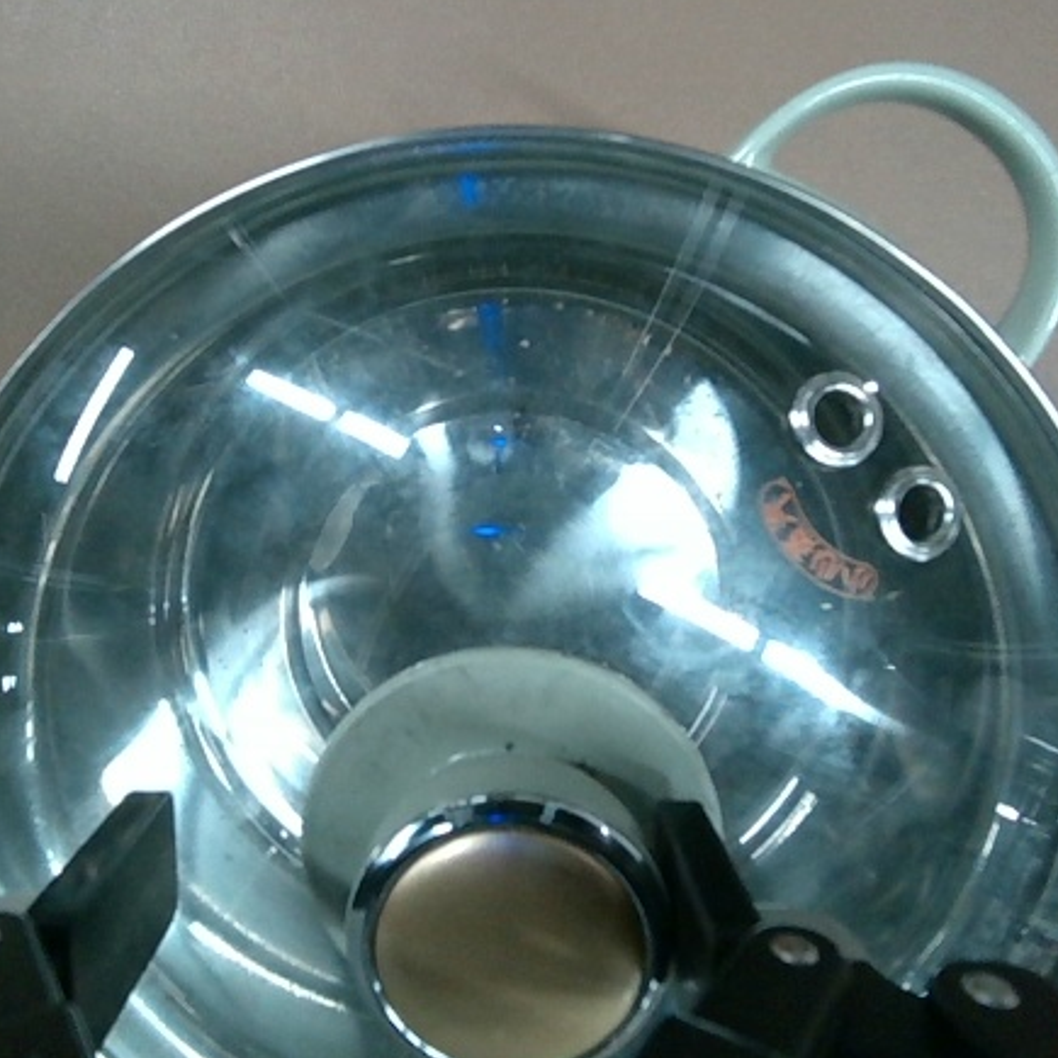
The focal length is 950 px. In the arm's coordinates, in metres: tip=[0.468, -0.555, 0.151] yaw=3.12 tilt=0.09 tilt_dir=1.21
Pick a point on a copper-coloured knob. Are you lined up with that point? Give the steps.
Copper-coloured knob: at (511, 952)
Going straight down, the gripper lands at: (415, 860)
Offset right in the picture ≈ 0.016 m
Offset up in the picture ≈ 0.005 m (measured in the arm's xy plane; from this camera angle, the point appears below the landing spot)
Picture right, in the arm's axes = (cos(yaw), sin(yaw)) = (cos(3.12), sin(3.12)) = (-1.000, 0.022)
Picture up, in the arm's axes = (-sin(yaw), cos(yaw)) = (-0.022, -1.000)
Move = offset right · picture right + offset up · picture up = 0.016 · (-1.000, 0.022) + 0.005 · (-0.022, -1.000) = (-0.016, -0.005) m
Goal = tip + move = (0.468, -0.555) + (-0.016, -0.005) = (0.452, -0.560) m
Length of the move = √((-0.016)² + (-0.005)²) = 0.017 m
Lined up (within 0.02 m)? 0.017 < 0.02, so yes
